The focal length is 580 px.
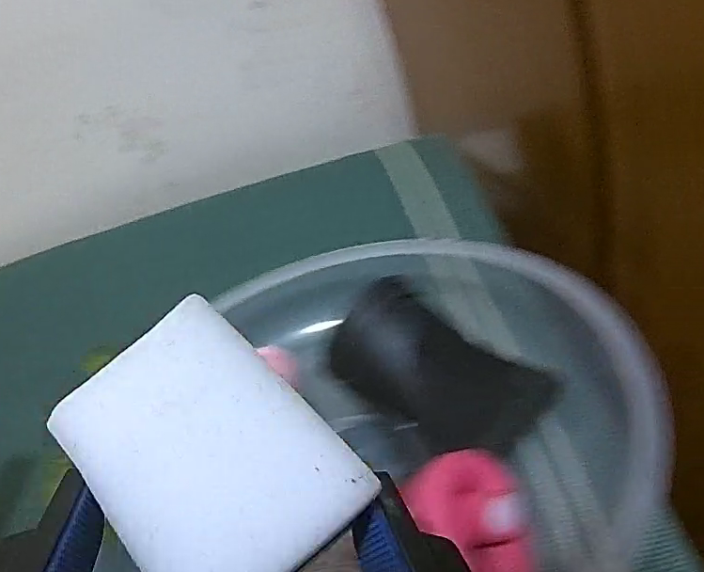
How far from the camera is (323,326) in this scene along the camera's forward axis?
0.849ft

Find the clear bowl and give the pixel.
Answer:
(612, 352)

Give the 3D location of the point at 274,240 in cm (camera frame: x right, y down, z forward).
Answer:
(-4.3, -2.6, 32.8)

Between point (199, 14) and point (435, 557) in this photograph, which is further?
point (199, 14)

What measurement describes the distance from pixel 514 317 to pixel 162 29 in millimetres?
472

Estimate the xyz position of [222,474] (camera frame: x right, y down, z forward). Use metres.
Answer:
(-0.023, 0.034, 0.100)

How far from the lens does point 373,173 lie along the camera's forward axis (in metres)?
0.349

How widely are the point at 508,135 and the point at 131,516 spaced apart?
1.092ft

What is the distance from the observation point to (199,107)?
0.576 metres

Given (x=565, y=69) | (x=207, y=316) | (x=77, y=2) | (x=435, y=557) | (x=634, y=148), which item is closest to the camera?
(x=435, y=557)

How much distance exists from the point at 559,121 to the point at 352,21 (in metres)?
0.346

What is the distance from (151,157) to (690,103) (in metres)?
0.547

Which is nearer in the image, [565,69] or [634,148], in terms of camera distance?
[634,148]

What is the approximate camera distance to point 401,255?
0.852ft

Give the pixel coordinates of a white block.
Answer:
(212, 464)

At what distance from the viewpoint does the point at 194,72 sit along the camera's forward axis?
1.830ft

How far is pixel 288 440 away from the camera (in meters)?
0.104

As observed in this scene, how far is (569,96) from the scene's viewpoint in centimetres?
25.9

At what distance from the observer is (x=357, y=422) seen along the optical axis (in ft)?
0.723
